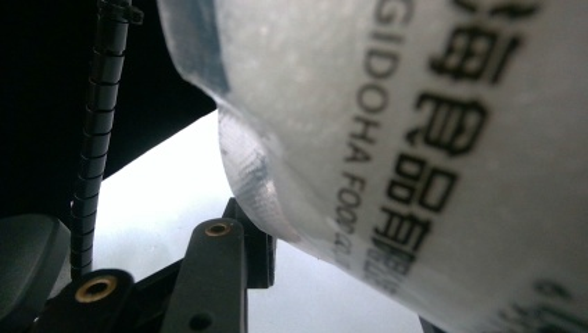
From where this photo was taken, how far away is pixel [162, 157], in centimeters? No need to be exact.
36 centimeters from the camera.
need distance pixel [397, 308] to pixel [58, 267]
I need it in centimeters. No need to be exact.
About 22 centimeters apart.
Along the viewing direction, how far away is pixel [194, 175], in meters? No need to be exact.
0.32 meters, roughly.
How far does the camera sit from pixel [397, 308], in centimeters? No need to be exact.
Somewhere near 18 centimeters.
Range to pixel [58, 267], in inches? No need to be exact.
8 inches, roughly.
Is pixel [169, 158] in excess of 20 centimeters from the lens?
yep
